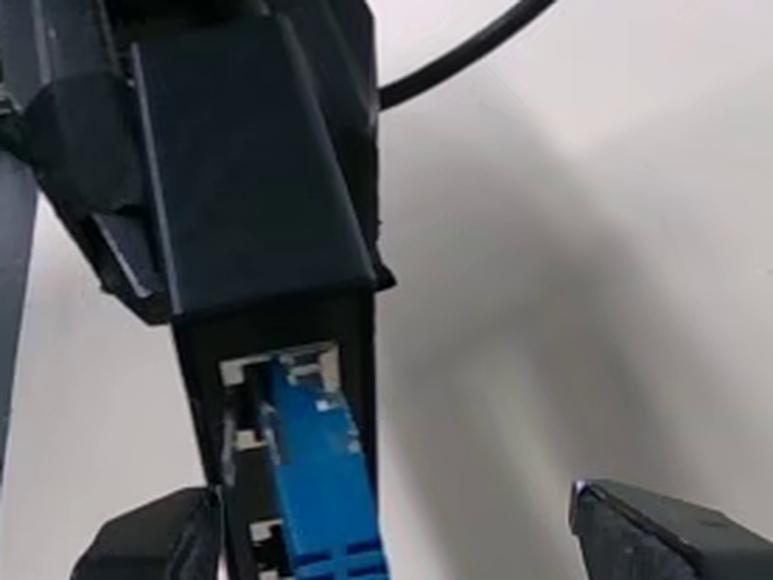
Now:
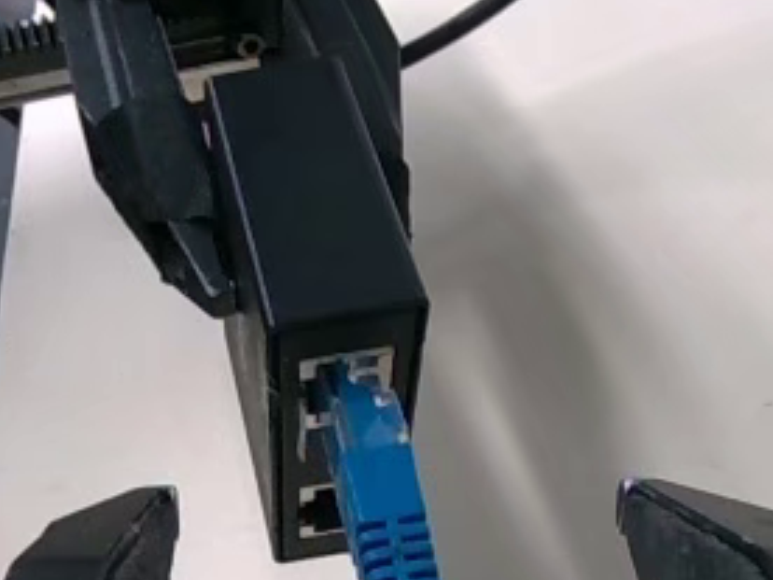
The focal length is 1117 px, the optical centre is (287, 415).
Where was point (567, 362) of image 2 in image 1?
[620, 417]
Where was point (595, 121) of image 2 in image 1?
[640, 160]
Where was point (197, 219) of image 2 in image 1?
moved
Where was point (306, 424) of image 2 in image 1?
moved
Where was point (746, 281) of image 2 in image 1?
out of view
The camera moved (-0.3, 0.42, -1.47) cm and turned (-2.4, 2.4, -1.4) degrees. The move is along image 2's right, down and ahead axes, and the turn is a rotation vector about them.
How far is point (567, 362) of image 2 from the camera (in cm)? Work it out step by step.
Match in image 1: (620, 417)
Lens distortion: small
Corrected for the turn = (620, 417) rotated by (2.4, -2.4, 1.4) degrees = (570, 378)
Disparity in y = 378 - 362 = 16 px
Pixels from centre = 378 - 415 = -37 px
Depth = (focal length * move down - pixels from centre * move ahead) / disparity = (1117 * 0.42 - (-37) * (-1.47)) / 16 = (469.14 - 54.39) / 16 = 414.75 / 16 = 25.9 cm
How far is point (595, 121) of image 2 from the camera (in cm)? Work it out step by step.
Match in image 1: (640, 160)
Lens distortion: small
Corrected for the turn = (640, 160) rotated by (2.4, -2.4, 1.4) degrees = (599, 122)
Disparity in x = 599 - 595 = 4 px, too small to triangulate
Depth ≈ 30.3 cm
